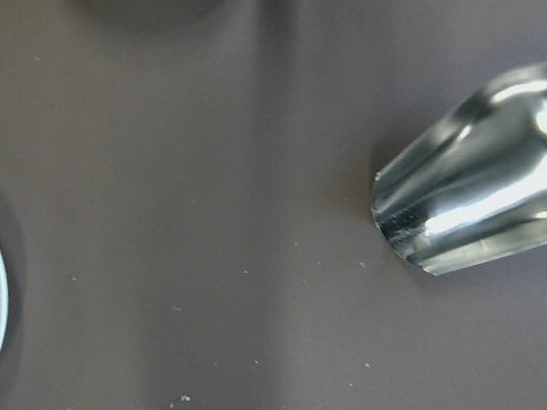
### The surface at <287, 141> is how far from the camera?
That's 34.9 centimeters.

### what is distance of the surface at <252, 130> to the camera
35.0 centimeters.

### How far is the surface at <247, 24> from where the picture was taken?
The surface at <247, 24> sits about 35.1 centimeters away.

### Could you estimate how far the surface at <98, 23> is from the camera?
It's about 35.8 centimeters away.

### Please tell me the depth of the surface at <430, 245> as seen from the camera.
It's about 32.6 centimeters away.

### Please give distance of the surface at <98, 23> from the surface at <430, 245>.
Roughly 26.3 centimeters.

